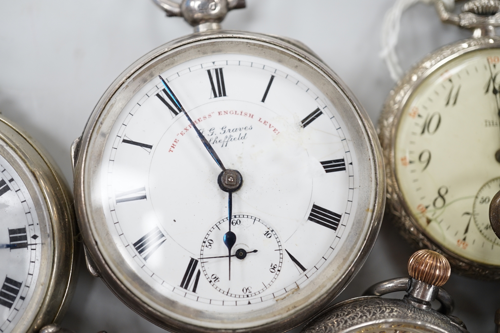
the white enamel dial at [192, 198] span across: 46 mm
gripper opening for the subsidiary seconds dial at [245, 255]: 14 mm
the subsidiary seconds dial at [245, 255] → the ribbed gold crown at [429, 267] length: 32 mm
